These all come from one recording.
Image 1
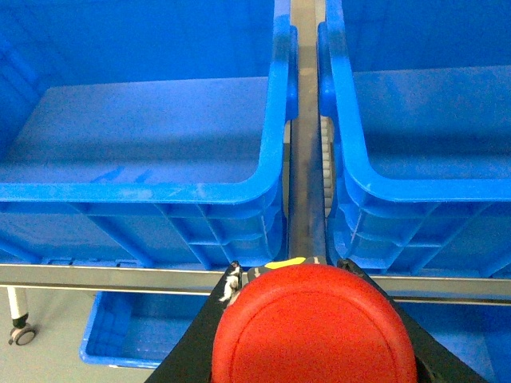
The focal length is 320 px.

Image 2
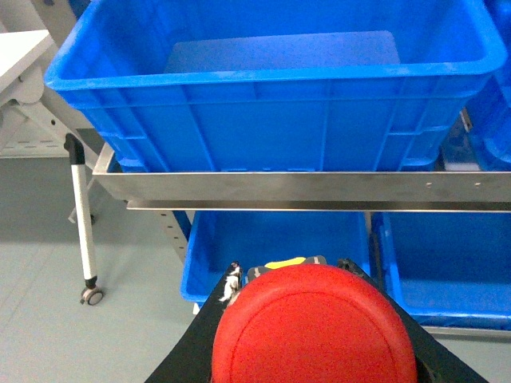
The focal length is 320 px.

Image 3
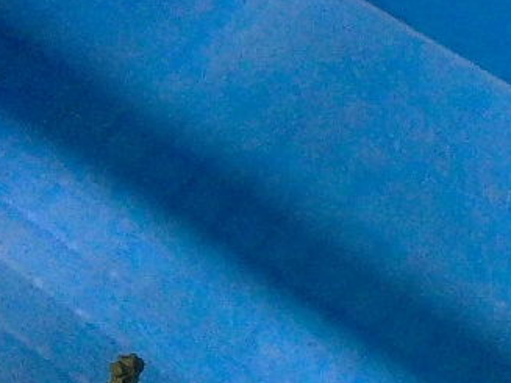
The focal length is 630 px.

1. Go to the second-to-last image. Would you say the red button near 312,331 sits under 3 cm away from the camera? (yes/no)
No
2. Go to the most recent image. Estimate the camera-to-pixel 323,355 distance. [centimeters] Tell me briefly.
25.5 cm.
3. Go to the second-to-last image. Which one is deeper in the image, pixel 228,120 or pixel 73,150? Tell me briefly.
Pixel 73,150, by depth.
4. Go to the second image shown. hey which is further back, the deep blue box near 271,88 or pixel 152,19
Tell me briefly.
The more distant is pixel 152,19.
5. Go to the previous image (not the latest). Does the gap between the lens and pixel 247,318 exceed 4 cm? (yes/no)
Yes
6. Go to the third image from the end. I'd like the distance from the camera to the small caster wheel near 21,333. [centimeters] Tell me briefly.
It's 102.7 cm away.
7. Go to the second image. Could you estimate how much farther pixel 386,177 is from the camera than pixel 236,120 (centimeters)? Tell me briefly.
Approximately 5.5 cm.
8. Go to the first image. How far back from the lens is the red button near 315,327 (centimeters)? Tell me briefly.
Depth: 6.1 cm.
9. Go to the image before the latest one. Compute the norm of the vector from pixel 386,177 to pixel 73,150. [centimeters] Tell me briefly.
Roughly 96.2 cm.
